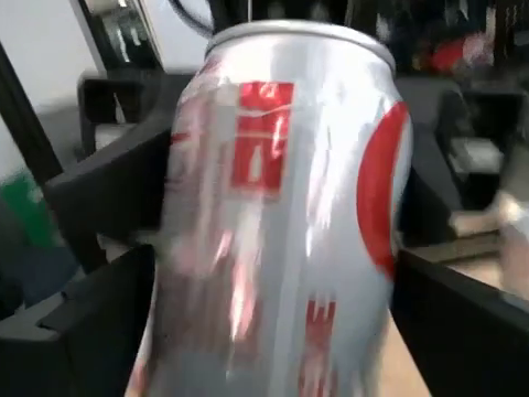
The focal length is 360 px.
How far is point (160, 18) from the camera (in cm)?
293.6
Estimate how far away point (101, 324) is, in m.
0.07
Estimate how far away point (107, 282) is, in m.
0.08
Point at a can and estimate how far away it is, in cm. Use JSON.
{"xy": [290, 159], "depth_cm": 7.3}
